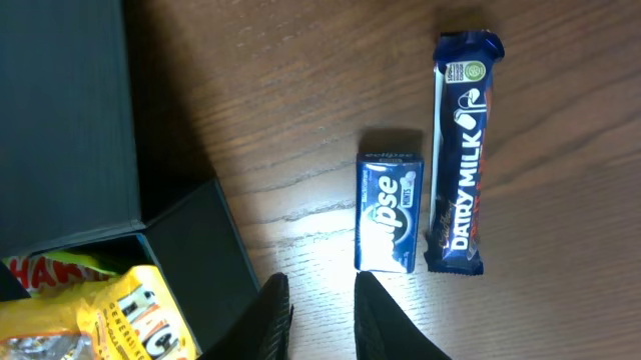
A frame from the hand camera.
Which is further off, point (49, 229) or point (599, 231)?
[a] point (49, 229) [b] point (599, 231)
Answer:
b
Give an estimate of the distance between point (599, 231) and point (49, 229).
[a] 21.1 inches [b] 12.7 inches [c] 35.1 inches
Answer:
b
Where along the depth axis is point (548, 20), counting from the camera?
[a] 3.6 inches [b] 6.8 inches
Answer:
b
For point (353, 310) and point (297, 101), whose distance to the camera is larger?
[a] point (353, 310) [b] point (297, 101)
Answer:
a
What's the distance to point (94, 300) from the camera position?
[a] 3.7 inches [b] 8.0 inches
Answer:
b
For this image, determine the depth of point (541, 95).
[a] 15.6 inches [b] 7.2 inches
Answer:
b
